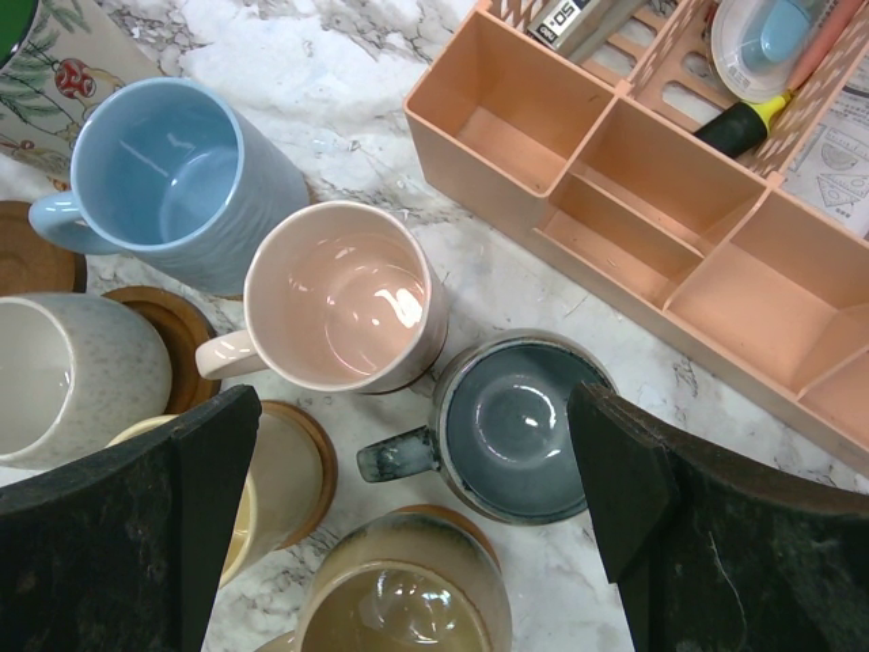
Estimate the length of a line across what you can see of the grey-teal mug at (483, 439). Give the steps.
Physical size ≈ 7.7 cm
Edges: (465, 502), (517, 330)
Apparent size = sqrt((517 - 465)^2 + (502 - 330)^2) = 180 px
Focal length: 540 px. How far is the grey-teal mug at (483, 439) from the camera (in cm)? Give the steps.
Distance from the camera = focal length * physical size / apparent size = 540 * 7.7 / 180 = 23.1 cm
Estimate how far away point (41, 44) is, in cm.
25.3
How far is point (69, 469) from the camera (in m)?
0.089
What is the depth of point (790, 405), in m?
0.275
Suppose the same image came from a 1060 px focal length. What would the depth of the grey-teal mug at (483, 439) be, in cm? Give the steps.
Distance from the camera = focal length * physical size / apparent size = 1060 * 7.7 / 180 = 45.3 cm
